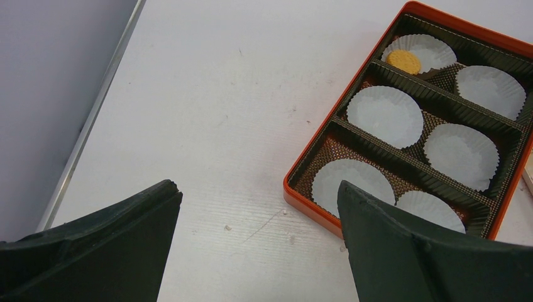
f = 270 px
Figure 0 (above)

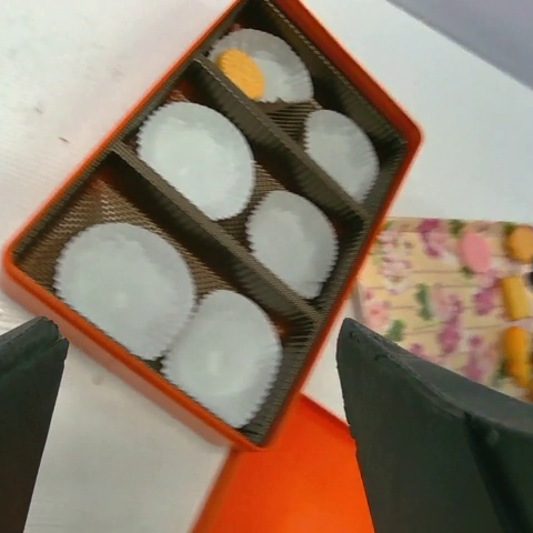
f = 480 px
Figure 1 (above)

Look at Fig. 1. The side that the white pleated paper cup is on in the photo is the left.
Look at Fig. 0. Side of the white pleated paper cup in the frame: right.
